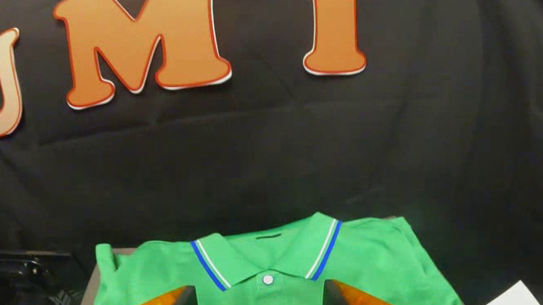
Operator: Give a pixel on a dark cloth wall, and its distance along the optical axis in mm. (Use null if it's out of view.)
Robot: <254, 155>, 644 mm
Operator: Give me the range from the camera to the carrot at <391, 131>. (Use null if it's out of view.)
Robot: null
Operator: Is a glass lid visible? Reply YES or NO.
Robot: NO
